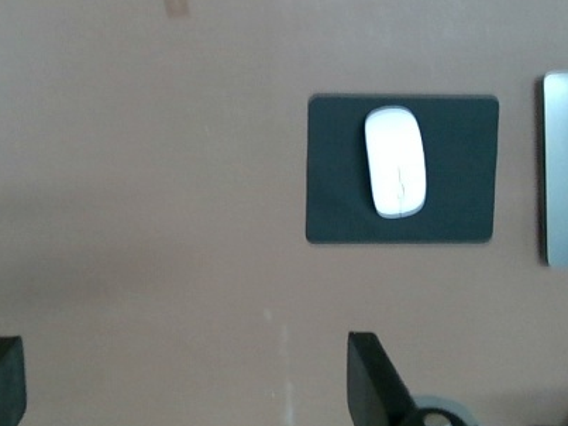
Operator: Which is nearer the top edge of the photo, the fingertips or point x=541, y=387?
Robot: the fingertips
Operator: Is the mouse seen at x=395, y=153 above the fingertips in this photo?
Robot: yes
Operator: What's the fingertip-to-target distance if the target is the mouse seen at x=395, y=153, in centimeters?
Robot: 44.7
